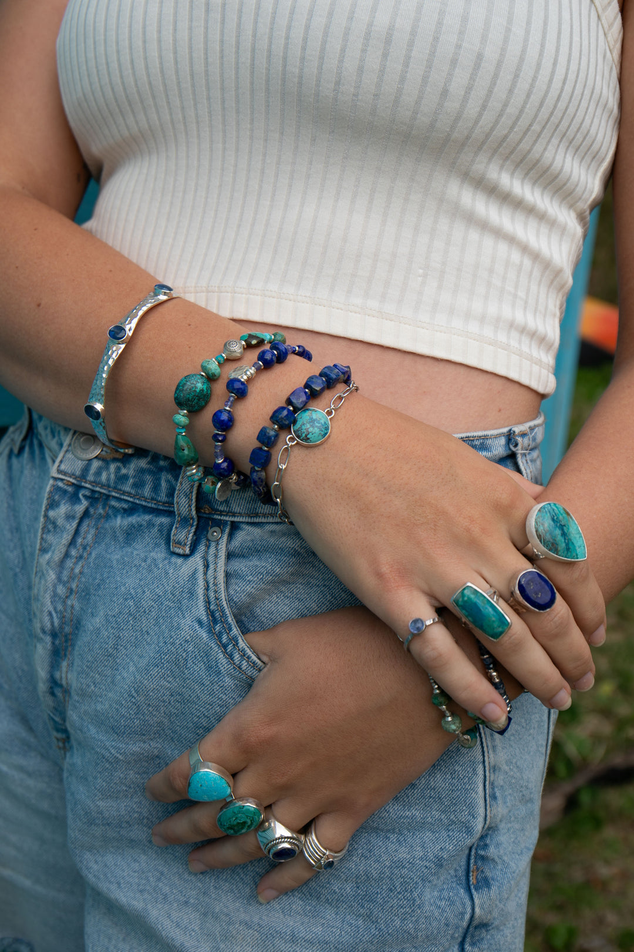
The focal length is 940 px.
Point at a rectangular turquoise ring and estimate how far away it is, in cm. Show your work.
Location: (481, 611)
Opposite edges: (458, 589), (503, 632)
Size in pixels = sqrt((503 - 458)**2 + (632 - 589)**2) = 62 px
Actual size ~ 2.5 cm
Distance from the camera = focal length * actual size / size in pixels = 940 * 2.5 / 62 = 37.9 cm
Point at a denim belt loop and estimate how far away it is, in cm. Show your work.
Location: (184, 516)
Opposite edges: (182, 554), (184, 468)
Size in pixels = sqrt((184 - 182)**2 + (554 - 468)**2) = 86 px
Actual size ~ 4.0 cm
Distance from the camera = focal length * actual size / size in pixels = 940 * 4.0 / 86 = 43.7 cm
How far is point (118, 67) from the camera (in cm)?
48.7
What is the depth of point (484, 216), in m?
0.463
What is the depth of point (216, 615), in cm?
42.3
